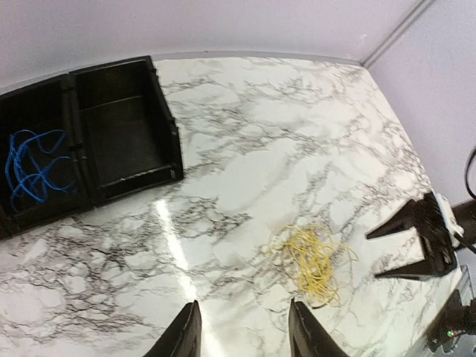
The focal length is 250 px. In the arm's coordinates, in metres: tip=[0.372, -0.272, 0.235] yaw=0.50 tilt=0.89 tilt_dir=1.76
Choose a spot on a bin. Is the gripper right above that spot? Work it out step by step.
Bin: pixel (167, 134)
Where the gripper would land: (183, 293)
Error right in the image ≈ -0.038 m
Error up in the image ≈ 0.184 m
Image right, in the arm's axes = (cos(yaw), sin(yaw)) = (cos(0.50), sin(0.50)) = (0.878, 0.479)
Image up, in the arm's axes = (-sin(yaw), cos(yaw)) = (-0.479, 0.878)
Move = error right × image right + error up × image up = -0.038 × (0.878, 0.479) + 0.184 × (-0.479, 0.878) = (-0.121, 0.143) m
Target = tip + move = (0.372, -0.272) + (-0.121, 0.143) = (0.251, -0.129) m
Distance to move = √((-0.121)² + 0.143²) = 0.187 m
Lined up (within 0.02 m)? 0.187 ≥ 0.02, so no
